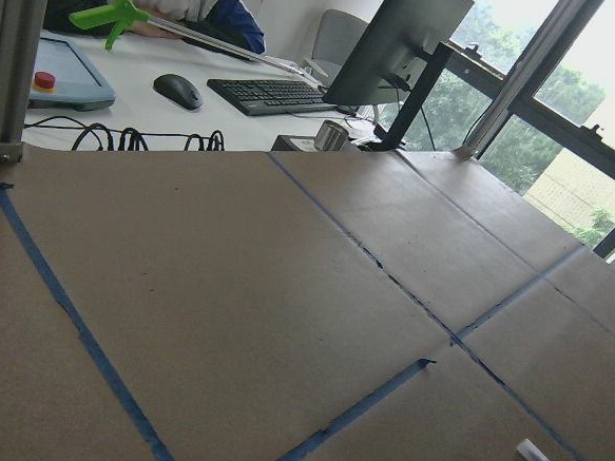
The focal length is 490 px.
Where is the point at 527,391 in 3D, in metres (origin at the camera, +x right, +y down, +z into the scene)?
(0.264, 0.193, 0.584)

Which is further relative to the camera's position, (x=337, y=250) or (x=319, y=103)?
(x=319, y=103)

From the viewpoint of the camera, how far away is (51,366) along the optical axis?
0.342 m

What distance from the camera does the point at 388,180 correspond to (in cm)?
90.9

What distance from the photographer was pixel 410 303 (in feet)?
2.024

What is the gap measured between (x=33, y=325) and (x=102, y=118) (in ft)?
1.763

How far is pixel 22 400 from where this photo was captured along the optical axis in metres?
0.315

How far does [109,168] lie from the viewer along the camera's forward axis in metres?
0.547

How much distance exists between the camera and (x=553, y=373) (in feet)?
2.110

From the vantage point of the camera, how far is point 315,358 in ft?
1.529

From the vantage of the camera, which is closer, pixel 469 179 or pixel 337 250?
pixel 337 250

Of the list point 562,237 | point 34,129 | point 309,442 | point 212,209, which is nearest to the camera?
point 309,442

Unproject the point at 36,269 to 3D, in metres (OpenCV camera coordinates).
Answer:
(-0.220, 0.032, 0.398)

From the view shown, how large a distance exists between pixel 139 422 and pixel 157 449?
0.91 inches

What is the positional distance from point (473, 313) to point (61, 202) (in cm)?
52.1

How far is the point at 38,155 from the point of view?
0.506m

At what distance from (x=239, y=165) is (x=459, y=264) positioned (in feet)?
1.219

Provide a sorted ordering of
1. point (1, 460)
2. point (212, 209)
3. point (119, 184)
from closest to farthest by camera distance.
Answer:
point (1, 460)
point (119, 184)
point (212, 209)

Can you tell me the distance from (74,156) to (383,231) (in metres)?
0.427

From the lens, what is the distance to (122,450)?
1.048 ft

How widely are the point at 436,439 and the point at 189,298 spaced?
26.4 cm

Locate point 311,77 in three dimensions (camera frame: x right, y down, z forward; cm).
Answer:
(1.3, -47.7, 153.2)

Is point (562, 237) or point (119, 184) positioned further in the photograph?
point (562, 237)
